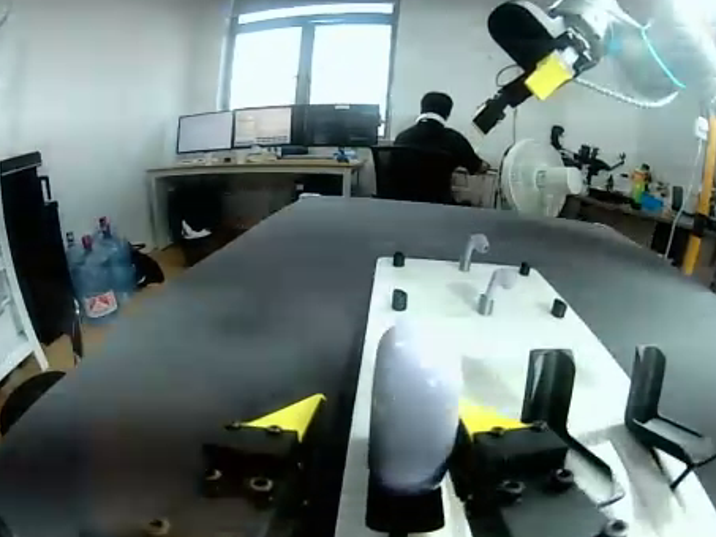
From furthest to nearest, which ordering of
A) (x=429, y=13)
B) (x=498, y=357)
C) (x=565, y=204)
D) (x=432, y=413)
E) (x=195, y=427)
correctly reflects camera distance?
(x=429, y=13)
(x=565, y=204)
(x=498, y=357)
(x=195, y=427)
(x=432, y=413)

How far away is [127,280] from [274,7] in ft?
8.802

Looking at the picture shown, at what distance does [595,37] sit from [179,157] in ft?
10.218

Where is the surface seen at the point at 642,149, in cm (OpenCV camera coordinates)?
(250.2, -109.8, 200.9)

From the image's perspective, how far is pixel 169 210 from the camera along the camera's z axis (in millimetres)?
2649

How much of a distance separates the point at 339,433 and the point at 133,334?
0.160 meters

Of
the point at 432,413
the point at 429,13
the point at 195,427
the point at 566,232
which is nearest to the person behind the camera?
the point at 432,413

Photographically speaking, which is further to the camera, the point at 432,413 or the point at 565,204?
the point at 565,204

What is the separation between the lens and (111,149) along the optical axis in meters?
1.860

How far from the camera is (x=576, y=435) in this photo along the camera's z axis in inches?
4.27

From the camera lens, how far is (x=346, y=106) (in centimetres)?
234.3

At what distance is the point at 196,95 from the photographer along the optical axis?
2650 millimetres

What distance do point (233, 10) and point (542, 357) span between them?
3.726 metres

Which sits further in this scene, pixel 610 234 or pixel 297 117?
pixel 297 117

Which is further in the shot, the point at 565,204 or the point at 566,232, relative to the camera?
the point at 565,204

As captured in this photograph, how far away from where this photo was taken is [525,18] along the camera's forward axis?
240 millimetres

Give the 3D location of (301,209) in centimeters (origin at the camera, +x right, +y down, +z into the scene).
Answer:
(-9.7, -10.1, 55.6)

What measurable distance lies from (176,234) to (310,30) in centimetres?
223.6

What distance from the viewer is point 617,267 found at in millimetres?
339

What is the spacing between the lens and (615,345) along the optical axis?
0.182 metres

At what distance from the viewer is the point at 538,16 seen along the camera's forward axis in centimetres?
23.1

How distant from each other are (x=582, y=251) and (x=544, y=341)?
30.8 centimetres

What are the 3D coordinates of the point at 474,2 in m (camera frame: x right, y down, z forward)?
(0.965, -2.366, 2.096)
